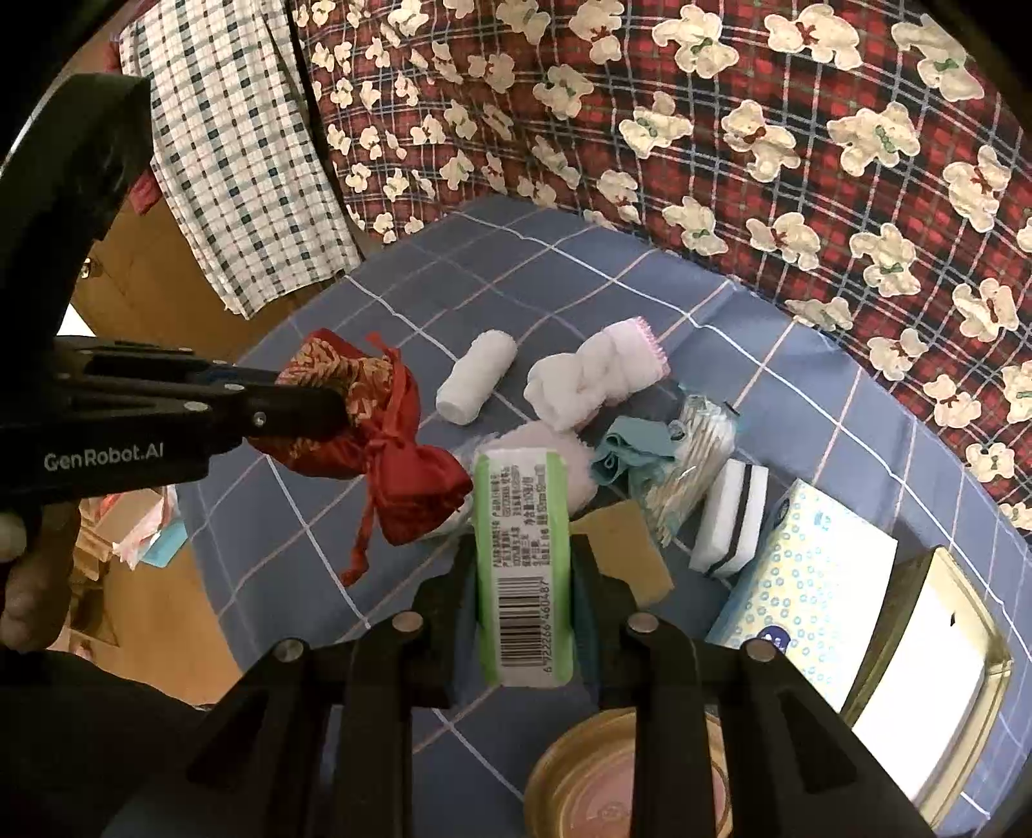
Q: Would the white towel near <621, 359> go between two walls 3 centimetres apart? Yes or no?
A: No.
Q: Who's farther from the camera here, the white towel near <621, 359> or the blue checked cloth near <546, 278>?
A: blue checked cloth
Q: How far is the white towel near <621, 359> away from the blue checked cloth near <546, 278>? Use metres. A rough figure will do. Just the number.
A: 0.18
